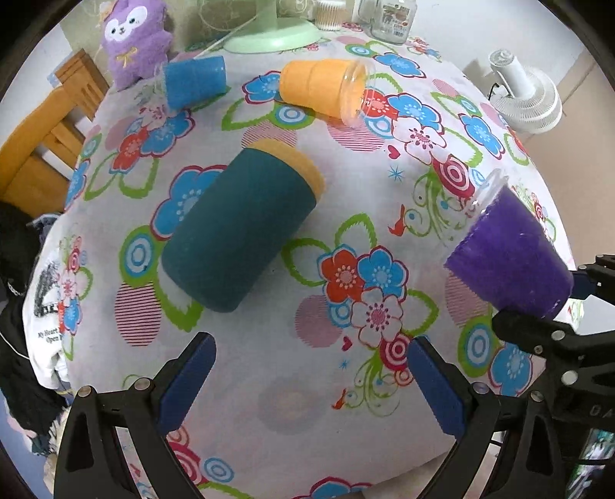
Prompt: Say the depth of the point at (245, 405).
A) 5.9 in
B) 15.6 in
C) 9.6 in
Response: A

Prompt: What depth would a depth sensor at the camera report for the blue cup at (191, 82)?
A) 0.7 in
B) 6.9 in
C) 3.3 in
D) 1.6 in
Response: B

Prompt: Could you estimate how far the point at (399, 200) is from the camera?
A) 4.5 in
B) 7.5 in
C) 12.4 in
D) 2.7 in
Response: B

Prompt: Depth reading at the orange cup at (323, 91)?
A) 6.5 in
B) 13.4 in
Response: A

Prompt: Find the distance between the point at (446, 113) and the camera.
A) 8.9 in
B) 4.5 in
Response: A

